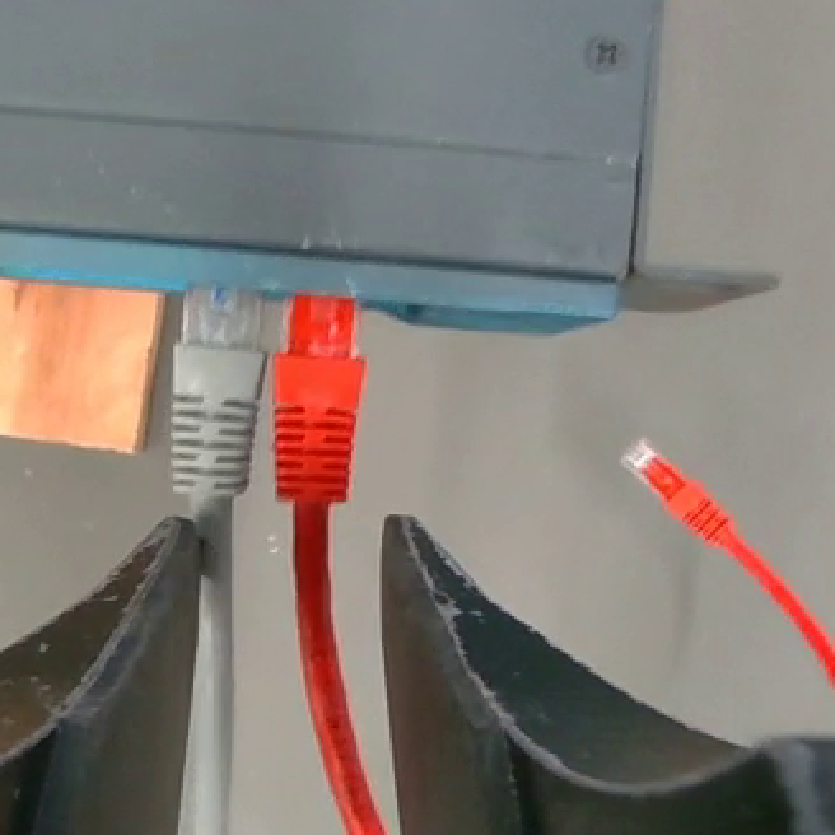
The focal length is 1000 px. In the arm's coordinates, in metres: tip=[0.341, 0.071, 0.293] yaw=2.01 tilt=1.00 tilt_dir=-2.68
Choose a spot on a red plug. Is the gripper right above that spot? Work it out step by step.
Red plug: at (316, 406)
Where the gripper would land: (291, 535)
Offset right in the picture: about 0.004 m
Offset up in the picture: about 0.019 m
Picture right, in the arm's axes = (cos(yaw), sin(yaw)) = (cos(2.01), sin(2.01)) = (-0.425, 0.905)
Picture up, in the arm's axes = (-sin(yaw), cos(yaw)) = (-0.905, -0.425)
Move = offset right * picture right + offset up * picture up = 0.004 * (-0.425, 0.905) + 0.019 * (-0.905, -0.425) = (-0.019, -0.004) m
Goal = tip + move = (0.341, 0.071) + (-0.019, -0.004) = (0.322, 0.067) m
Distance to move = sqrt((-0.019)^2 + (-0.004)^2) = 0.019 m
Lined up (within 0.02 m)? 0.019 < 0.02, so yes
